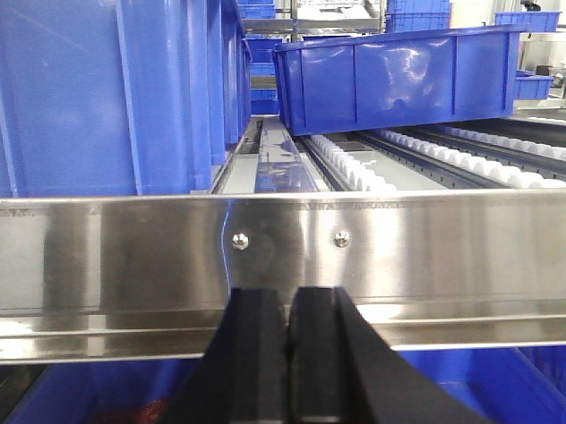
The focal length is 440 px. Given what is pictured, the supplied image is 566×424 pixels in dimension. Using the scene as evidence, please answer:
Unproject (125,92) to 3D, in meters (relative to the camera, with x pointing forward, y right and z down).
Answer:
(0.246, -0.088, -0.067)

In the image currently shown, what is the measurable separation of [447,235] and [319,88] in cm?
65.6

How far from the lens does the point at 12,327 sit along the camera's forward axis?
25.4cm

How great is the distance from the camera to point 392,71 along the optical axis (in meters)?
0.839

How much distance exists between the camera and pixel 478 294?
10.40 inches

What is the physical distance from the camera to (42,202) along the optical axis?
232 millimetres

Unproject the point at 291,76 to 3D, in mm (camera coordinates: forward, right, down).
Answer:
(847, 16, -262)

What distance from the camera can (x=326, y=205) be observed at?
243 millimetres

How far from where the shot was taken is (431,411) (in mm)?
64

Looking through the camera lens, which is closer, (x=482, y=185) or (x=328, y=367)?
(x=328, y=367)

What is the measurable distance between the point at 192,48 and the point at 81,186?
0.105 m

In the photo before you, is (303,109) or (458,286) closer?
(458,286)

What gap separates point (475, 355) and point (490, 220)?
27.96 inches

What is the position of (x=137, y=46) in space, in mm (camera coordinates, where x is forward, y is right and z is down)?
(241, -79, -90)

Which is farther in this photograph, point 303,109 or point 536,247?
point 303,109

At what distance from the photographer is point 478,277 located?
0.260 meters

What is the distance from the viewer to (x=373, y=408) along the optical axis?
0.212ft

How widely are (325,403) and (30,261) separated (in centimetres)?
21.9

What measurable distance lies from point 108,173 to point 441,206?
191 mm

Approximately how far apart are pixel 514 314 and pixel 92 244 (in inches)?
9.71

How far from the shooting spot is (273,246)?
0.811ft

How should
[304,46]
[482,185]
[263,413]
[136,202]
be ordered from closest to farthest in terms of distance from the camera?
[263,413]
[136,202]
[482,185]
[304,46]

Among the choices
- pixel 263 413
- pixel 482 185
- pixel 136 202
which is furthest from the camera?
pixel 482 185
